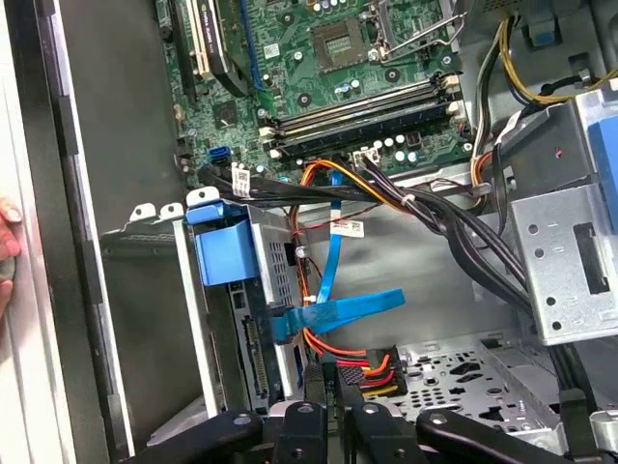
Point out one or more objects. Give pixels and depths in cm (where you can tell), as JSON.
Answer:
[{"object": "blue flat cable", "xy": [334, 307]}, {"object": "black power connector", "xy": [393, 361]}, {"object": "disk", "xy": [230, 251], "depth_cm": 18.7}]

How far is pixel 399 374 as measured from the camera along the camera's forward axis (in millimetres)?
254

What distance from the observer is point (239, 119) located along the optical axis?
0.338 meters

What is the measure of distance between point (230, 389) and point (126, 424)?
0.172 feet

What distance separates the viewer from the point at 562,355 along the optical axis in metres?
0.172

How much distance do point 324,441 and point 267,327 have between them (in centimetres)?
10.8

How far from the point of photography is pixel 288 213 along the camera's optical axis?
11.44 inches

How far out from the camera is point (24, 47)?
0.636ft

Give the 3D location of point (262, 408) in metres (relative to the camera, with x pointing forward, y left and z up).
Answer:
(0.185, 0.022, -0.083)

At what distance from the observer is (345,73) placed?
1.055 feet

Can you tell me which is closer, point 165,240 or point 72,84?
point 72,84

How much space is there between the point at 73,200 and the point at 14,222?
282 mm

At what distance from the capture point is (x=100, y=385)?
0.599 ft

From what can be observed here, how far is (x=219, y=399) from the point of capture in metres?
0.192

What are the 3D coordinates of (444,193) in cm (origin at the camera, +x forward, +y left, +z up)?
(31.1, -11.2, 3.6)

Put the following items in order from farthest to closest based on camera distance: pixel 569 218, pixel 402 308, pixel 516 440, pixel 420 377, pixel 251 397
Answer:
pixel 402 308 → pixel 420 377 → pixel 251 397 → pixel 569 218 → pixel 516 440

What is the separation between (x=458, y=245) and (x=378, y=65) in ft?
0.600

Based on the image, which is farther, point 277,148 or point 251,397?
point 277,148
